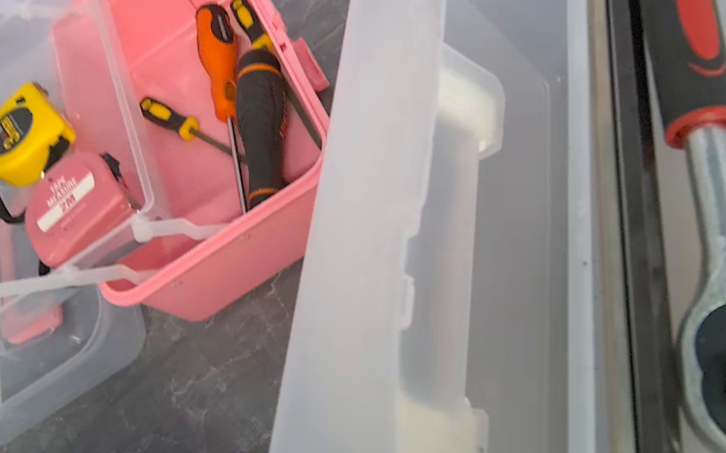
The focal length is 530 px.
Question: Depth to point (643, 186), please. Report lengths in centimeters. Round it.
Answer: That's 12 centimeters.

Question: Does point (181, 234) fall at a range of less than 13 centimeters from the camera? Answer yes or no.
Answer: no

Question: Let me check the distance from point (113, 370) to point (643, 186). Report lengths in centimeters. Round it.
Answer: Around 33 centimeters.

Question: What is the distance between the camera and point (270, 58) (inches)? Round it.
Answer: 15 inches, roughly.

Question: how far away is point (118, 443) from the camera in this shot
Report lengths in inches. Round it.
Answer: Around 13 inches.

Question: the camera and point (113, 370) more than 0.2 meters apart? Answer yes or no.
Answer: yes

